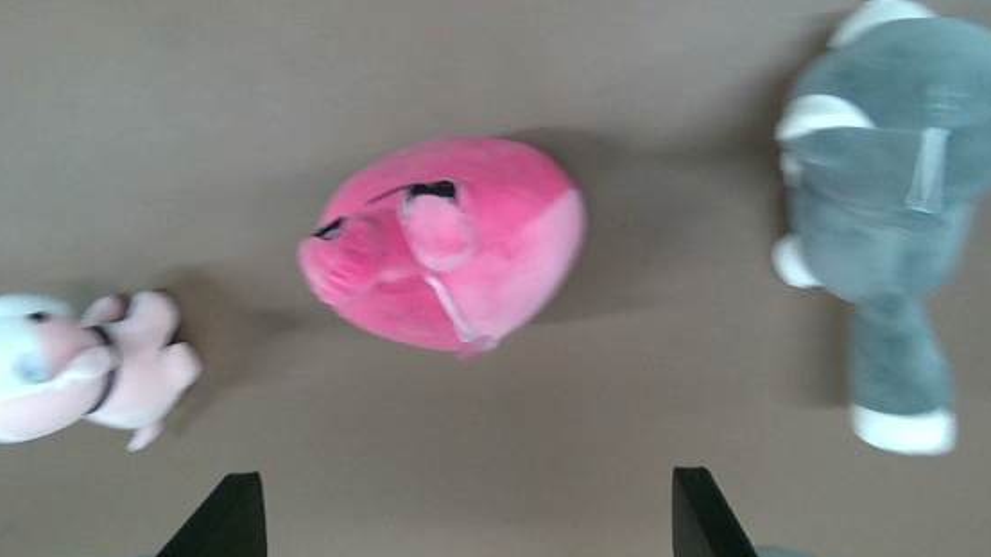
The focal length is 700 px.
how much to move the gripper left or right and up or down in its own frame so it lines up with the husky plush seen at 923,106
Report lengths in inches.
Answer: 8.2 inches to the right, 3.9 inches up
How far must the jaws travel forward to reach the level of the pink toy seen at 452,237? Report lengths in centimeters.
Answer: about 21.0 centimeters
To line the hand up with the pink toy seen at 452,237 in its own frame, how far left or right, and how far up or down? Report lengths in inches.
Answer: 0.8 inches to the left, 1.3 inches up
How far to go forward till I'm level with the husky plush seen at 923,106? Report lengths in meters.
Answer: about 0.177 meters
